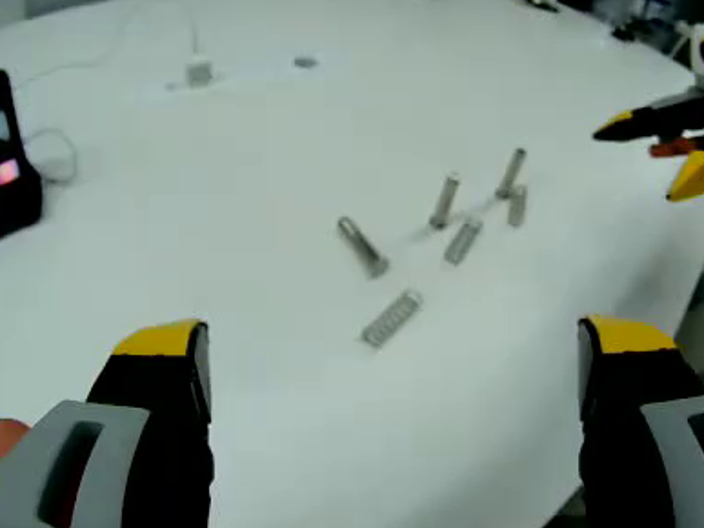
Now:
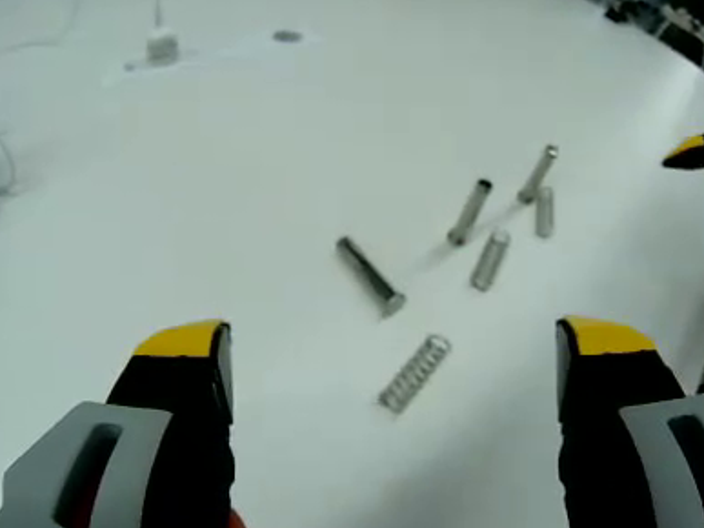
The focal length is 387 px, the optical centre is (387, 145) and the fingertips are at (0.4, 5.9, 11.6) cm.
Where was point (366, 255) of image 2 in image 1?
[360, 230]
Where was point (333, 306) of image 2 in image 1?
[332, 268]
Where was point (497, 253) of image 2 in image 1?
[469, 236]
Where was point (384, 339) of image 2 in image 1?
[369, 294]
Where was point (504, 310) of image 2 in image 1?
[474, 279]
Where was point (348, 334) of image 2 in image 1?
[339, 291]
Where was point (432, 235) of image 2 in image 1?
[418, 220]
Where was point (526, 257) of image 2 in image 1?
[497, 240]
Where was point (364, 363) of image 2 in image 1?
[351, 311]
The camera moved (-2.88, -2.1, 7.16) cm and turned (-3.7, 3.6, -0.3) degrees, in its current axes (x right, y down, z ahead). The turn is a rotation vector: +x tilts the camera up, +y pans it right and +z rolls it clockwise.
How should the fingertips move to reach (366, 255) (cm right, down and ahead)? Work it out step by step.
In image 1: (360, 230)
Lens distortion: small
With the camera's turn undone = (360, 230) rotated by (3.7, -3.6, 0.3) degrees = (336, 204)
Disparity in y = 204 − 255 = -51 px
Pixels from centre = 204 − 145 = 59 px
Depth = (focal length × move down − pixels from centre × move ahead) / disparity = (387 × (-2.1) − 59 × 7.16) / (-51) = (-812.7 − 422.44) / (-51) = -1235.14 / (-51) = 24.2 cm
Right of the camera ≈ -1.4 cm
Down from the camera ≈ 7.1 cm
Offset = (right, down, depth) − fingertips = (-1.4, 7.1, 24.2) − (0.4, 5.9, 11.6) = (-1.8, 1.2, 12.6) cm
If I closed now, would that point be between the fingertips? no
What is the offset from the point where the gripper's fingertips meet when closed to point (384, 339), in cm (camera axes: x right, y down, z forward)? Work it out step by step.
In image 1: (369, 294)
Lens distortion: too large to triangulate
Estimated depth ≈ 20.5 cm
Right of the camera ≈ -0.2 cm
Down from the camera ≈ 11.3 cm
Offset = (right, down, depth) − fingertips = (-0.2, 11.3, 20.5) − (0.4, 5.9, 11.6) = (-0.6, 5.4, 8.9) cm
If I closed now, would that point be between the fingertips? no
